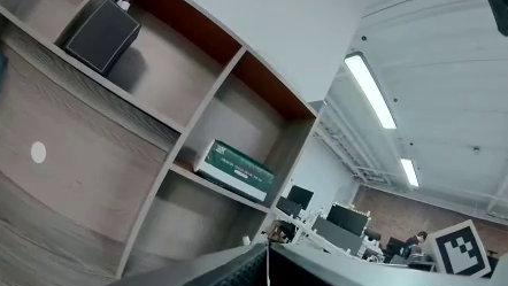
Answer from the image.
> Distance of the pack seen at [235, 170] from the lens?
Approximately 0.341 m.
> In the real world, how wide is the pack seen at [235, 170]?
About 0.079 m.
